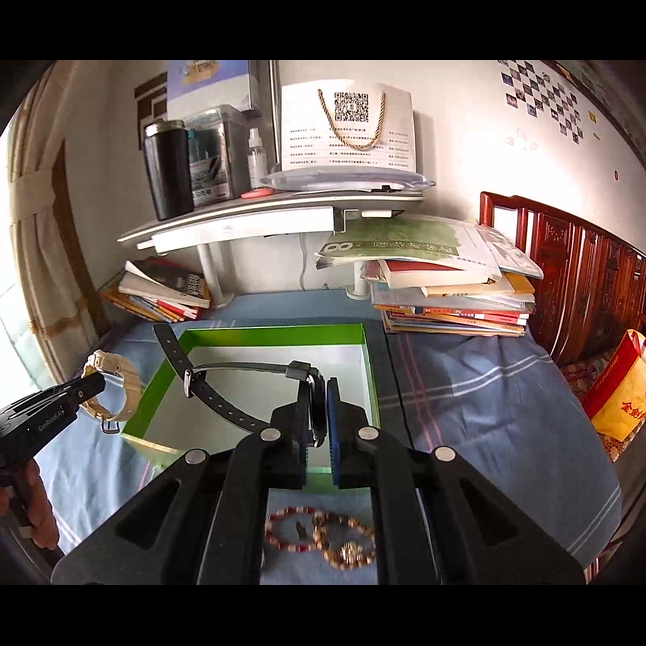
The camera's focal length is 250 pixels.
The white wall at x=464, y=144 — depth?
39.4 centimeters
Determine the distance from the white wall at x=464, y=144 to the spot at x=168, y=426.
78.2 centimeters
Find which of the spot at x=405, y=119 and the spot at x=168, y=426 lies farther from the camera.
the spot at x=405, y=119
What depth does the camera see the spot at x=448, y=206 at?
48.9 centimeters
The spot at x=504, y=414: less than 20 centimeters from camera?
no
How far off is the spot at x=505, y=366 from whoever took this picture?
31.0 centimeters
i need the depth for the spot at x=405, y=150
34.2 centimeters
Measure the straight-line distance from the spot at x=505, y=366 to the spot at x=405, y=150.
40.1 centimeters
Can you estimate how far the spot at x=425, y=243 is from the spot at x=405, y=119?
24.5 centimeters
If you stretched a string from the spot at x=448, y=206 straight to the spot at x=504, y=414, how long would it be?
47.2 centimeters
